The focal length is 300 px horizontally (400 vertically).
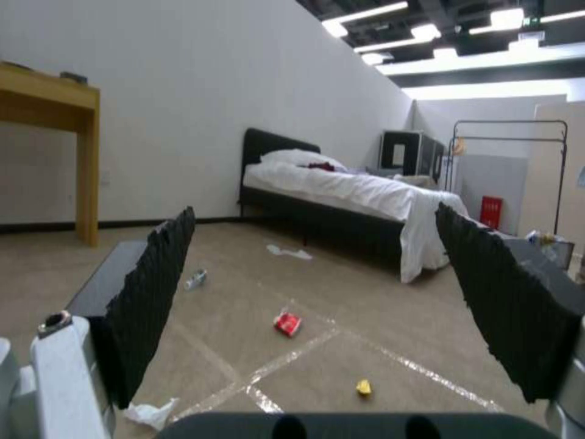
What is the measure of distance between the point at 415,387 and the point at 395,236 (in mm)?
1277

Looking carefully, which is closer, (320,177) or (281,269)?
(281,269)

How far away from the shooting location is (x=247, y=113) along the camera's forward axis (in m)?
3.38

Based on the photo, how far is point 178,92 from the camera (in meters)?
2.76

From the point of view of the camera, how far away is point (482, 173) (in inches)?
227.70

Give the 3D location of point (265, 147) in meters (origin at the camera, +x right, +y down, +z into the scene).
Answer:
(-0.331, -0.639, 3.590)

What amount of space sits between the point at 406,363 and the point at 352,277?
93.4cm

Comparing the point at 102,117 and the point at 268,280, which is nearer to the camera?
the point at 268,280

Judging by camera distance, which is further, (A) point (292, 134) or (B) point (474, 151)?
(B) point (474, 151)

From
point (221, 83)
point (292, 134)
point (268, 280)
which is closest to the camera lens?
point (268, 280)

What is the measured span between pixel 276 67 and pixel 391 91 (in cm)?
332.9

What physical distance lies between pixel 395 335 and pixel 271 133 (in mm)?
2656

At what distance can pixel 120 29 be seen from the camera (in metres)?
2.35

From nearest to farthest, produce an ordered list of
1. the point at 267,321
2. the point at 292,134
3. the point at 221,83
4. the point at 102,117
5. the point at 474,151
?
the point at 267,321 → the point at 102,117 → the point at 221,83 → the point at 292,134 → the point at 474,151

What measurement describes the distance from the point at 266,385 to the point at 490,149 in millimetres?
6269

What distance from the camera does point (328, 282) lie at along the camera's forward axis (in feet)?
6.42

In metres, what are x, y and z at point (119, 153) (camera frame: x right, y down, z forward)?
(-1.433, -0.397, 2.432)

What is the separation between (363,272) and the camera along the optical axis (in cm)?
226.1

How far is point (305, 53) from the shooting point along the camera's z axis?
399.9cm

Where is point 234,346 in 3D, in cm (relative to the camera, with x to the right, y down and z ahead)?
(-22.9, 37.5, 115.7)

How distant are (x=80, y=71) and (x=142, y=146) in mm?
579

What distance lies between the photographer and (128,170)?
8.186ft

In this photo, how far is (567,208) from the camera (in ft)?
15.35
